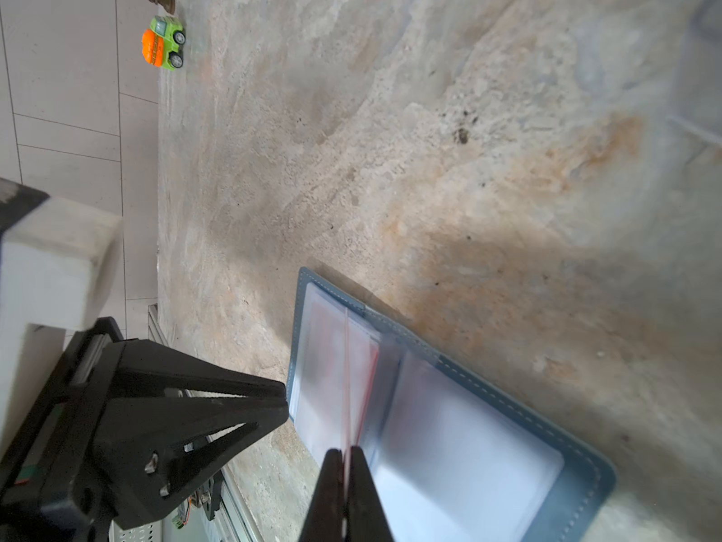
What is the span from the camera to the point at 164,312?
499 mm

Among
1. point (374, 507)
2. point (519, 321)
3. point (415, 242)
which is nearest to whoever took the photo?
point (374, 507)

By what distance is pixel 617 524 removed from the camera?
9.0cm

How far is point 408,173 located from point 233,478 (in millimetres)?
331

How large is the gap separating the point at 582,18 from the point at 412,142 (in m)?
0.060

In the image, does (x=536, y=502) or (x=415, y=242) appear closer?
(x=536, y=502)

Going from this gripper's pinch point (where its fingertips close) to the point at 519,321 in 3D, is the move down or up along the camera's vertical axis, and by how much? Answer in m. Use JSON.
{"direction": "up", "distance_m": 0.040}

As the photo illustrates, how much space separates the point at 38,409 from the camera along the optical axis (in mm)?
108

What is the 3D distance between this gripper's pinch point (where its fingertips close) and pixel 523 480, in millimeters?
63

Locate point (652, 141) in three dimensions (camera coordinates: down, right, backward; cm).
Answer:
(-3.1, 7.4, -8.6)

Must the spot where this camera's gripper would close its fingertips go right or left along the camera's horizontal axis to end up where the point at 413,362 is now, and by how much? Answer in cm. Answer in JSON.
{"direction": "right", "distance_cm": 3.0}

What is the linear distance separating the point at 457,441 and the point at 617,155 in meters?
0.099

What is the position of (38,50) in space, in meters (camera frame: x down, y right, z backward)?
(-0.287, -0.449, -0.411)

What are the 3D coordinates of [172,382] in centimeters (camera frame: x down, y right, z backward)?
(5.0, -9.0, -13.5)

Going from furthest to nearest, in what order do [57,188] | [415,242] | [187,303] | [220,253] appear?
[57,188]
[187,303]
[220,253]
[415,242]

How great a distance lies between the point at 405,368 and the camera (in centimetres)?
13.4

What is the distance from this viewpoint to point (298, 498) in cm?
21.1

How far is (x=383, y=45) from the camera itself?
148mm

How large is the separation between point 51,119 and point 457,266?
62.5cm

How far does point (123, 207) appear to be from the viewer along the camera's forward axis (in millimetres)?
516

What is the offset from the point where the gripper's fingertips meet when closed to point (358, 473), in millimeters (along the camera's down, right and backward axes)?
(-9, 8, 16)

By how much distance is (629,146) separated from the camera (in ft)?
0.294

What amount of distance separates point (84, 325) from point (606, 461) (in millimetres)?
160

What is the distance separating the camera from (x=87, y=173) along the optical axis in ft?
1.557

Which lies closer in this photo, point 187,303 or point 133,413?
point 133,413

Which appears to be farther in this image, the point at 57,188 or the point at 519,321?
the point at 57,188

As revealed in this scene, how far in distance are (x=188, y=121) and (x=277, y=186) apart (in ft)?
0.741
